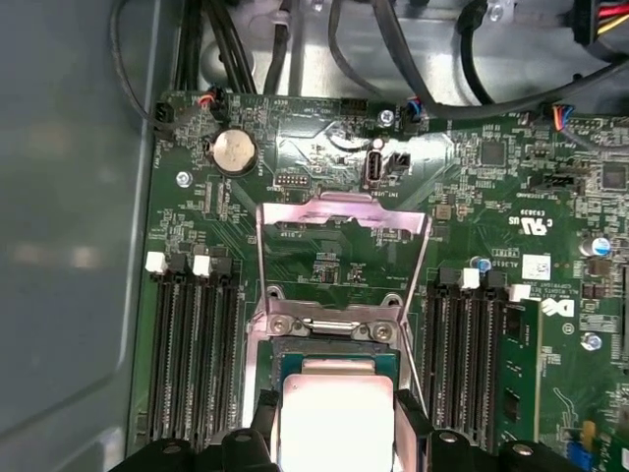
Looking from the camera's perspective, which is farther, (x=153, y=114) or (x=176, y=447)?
(x=153, y=114)

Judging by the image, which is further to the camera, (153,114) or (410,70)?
(153,114)

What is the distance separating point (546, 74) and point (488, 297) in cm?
12.3

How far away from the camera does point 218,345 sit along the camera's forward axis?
7.06 inches

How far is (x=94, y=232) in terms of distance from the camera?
147 mm

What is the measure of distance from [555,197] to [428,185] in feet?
0.200

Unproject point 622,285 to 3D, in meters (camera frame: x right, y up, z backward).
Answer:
(0.144, -0.021, -0.179)

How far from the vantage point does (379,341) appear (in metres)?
0.172

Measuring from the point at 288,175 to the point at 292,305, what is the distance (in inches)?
2.40

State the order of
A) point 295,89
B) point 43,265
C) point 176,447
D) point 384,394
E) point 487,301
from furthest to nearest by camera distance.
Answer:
point 295,89
point 487,301
point 384,394
point 43,265
point 176,447

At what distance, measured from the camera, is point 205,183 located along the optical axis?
0.186m

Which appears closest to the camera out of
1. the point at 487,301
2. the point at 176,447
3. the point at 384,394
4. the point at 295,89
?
the point at 176,447

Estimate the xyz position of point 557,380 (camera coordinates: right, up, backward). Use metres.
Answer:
(0.112, -0.064, -0.177)

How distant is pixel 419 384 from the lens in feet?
0.576

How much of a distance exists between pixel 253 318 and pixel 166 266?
0.045m

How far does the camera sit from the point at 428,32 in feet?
0.665

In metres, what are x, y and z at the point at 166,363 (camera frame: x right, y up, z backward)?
(-0.068, -0.057, -0.179)

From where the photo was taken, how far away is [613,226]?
18.1 centimetres

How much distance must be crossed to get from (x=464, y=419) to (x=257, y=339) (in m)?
0.101

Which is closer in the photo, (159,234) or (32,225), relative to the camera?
(32,225)

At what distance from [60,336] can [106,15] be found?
119 millimetres

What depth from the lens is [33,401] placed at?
4.75 inches

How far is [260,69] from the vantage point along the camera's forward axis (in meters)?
0.206
